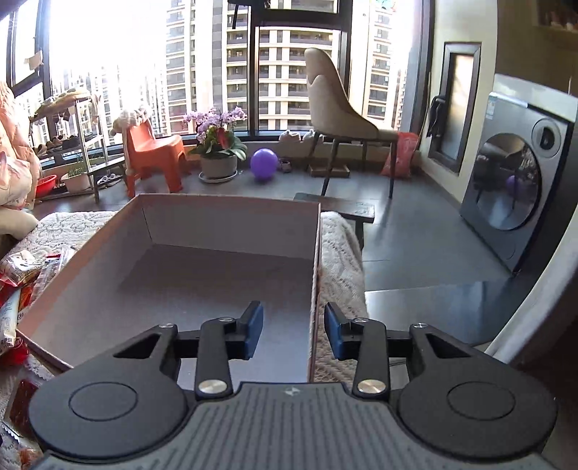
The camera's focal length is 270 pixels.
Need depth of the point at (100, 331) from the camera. I'd say 0.185 meters.
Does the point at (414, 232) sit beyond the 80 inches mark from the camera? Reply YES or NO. NO
